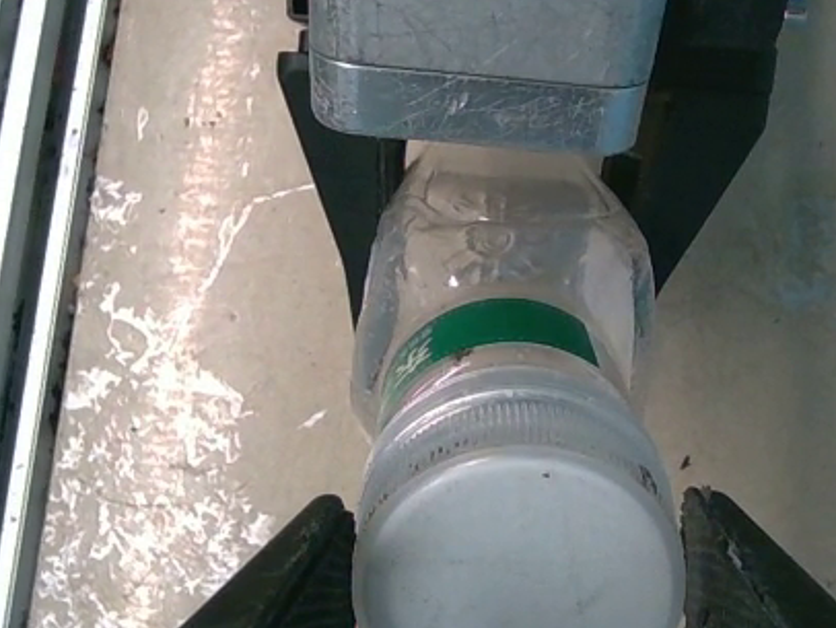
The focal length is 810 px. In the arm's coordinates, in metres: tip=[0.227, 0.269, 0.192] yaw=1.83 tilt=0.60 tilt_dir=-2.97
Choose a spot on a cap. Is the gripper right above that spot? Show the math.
Cap: pixel (511, 585)
Where the gripper would land: (519, 535)
Error right in the picture ≈ -0.001 m
Error up in the picture ≈ -0.004 m
Picture right, in the arm's axes = (cos(yaw), sin(yaw)) = (cos(1.83), sin(1.83)) = (-0.256, 0.967)
Picture up, in the arm's axes = (-sin(yaw), cos(yaw)) = (-0.967, -0.256)
Move = error right * picture right + error up * picture up = -0.001 * (-0.256, 0.967) + (-0.004) * (-0.967, -0.256) = (0.004, 0.000) m
Goal = tip + move = (0.227, 0.269) + (0.004, 0.000) = (0.231, 0.269) m
Length of the move = sqrt(0.004^2 + 0.000^2) = 0.004 m
Lined up (within 0.02 m)? 0.004 < 0.02, so yes
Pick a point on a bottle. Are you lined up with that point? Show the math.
Bottle: pixel (503, 320)
Where the gripper would land: (519, 535)
Error right in the picture ≈ -0.001 m
Error up in the picture ≈ 0.026 m
Picture right, in the arm's axes = (cos(yaw), sin(yaw)) = (cos(1.83), sin(1.83)) = (-0.256, 0.967)
Picture up, in the arm's axes = (-sin(yaw), cos(yaw)) = (-0.967, -0.256)
Move = error right * picture right + error up * picture up = -0.001 * (-0.256, 0.967) + 0.026 * (-0.967, -0.256) = (-0.025, -0.008) m
Goal = tip + move = (0.227, 0.269) + (-0.025, -0.008) = (0.202, 0.261) m
Length of the move = sqrt((-0.025)^2 + (-0.008)^2) = 0.026 m
Lined up (within 0.02 m)? 0.026 >= 0.02, so no
